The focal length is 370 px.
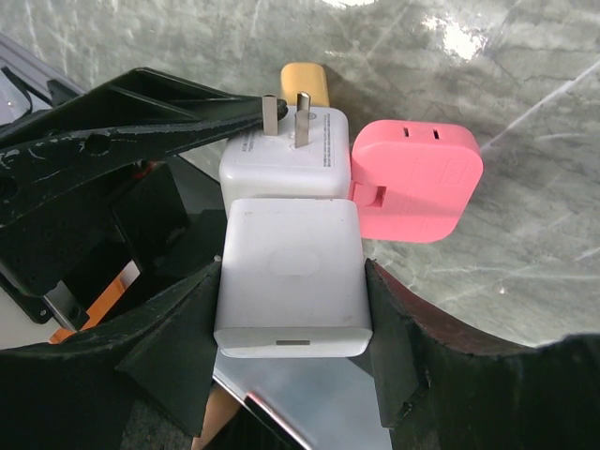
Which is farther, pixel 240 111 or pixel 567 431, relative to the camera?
pixel 240 111

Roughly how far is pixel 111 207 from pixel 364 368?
296 millimetres

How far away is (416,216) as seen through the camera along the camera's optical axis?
0.557ft

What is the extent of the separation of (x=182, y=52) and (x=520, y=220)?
0.885 feet

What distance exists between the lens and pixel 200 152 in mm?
353

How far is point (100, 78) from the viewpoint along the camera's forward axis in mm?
391

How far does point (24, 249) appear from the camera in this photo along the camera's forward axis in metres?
0.141

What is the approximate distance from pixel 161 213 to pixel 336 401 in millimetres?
372

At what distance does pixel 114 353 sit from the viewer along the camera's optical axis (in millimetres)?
63

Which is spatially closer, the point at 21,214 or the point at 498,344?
the point at 498,344

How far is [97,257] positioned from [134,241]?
0.063ft

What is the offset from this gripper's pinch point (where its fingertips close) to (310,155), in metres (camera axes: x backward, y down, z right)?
(-0.008, -0.047, 0.007)

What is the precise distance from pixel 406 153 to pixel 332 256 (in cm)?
5.1

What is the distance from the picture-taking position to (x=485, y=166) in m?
0.196

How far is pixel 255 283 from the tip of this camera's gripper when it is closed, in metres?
0.024

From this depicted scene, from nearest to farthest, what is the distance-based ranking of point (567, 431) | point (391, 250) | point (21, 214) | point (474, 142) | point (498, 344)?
1. point (567, 431)
2. point (498, 344)
3. point (21, 214)
4. point (474, 142)
5. point (391, 250)

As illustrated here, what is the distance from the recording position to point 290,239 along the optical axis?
0.139 metres

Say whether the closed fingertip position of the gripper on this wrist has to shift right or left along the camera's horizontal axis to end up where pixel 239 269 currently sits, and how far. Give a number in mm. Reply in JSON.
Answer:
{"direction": "left", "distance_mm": 19}

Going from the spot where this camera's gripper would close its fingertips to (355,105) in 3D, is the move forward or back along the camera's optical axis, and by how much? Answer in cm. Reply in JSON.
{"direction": "forward", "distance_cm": 7.4}

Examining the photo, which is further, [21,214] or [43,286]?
[43,286]

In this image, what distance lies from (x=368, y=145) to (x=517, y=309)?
162 mm

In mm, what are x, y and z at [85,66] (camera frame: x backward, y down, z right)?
(-397, -171, -240)

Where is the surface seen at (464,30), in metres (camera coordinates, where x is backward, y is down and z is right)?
(-0.168, -0.088, 0.072)

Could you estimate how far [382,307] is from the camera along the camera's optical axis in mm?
104

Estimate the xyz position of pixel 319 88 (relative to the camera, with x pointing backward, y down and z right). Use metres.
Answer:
(-0.205, -0.075, 0.007)

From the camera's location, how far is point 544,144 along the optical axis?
17.4 cm

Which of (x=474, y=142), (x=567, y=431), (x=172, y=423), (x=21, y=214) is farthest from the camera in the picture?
(x=474, y=142)
